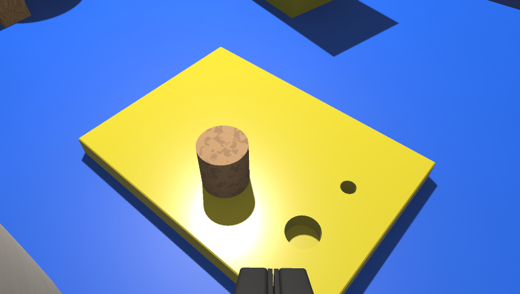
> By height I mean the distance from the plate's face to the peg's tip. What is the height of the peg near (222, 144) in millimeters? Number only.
22
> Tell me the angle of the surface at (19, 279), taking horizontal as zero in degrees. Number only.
89
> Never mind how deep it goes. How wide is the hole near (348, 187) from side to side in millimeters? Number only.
7
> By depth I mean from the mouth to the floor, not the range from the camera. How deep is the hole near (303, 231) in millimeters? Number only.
8
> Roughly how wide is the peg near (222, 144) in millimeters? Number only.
20
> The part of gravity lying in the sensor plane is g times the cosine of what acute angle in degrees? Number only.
49
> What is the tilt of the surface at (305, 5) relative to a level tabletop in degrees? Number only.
90
